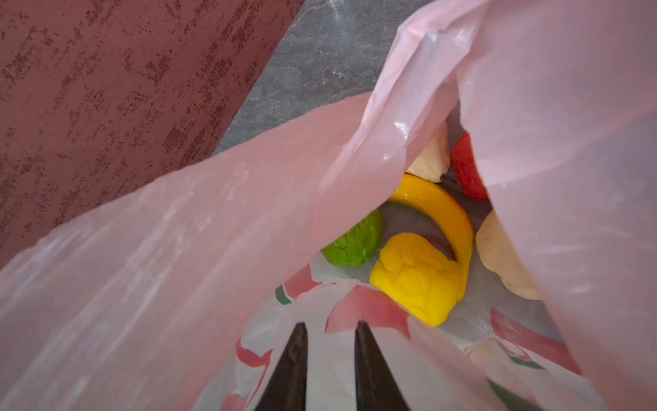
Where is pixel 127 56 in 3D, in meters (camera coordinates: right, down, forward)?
(-0.275, -0.191, 0.341)

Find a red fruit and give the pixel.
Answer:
(466, 176)

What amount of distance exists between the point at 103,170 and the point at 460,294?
19.03 inches

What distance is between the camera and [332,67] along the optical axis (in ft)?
1.22

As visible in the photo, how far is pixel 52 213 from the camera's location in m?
0.36

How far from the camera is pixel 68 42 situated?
0.968 feet

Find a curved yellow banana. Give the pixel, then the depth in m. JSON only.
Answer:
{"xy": [440, 207], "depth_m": 0.236}

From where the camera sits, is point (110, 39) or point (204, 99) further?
point (204, 99)

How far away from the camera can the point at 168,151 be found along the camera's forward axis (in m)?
0.43

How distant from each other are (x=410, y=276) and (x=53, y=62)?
1.475 ft

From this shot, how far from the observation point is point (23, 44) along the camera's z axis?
0.889ft

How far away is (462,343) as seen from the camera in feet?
0.74

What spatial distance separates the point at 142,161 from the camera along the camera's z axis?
0.41m

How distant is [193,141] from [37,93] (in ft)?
0.63

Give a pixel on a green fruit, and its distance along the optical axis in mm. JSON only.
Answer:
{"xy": [355, 243], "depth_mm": 230}

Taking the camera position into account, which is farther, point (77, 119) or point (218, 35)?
point (218, 35)

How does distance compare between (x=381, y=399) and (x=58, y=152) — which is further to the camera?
(x=58, y=152)

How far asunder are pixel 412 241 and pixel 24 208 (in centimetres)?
48.0

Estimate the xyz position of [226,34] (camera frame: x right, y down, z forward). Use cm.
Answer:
(-17.4, -27.2, 42.3)

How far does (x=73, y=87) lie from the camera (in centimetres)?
31.5
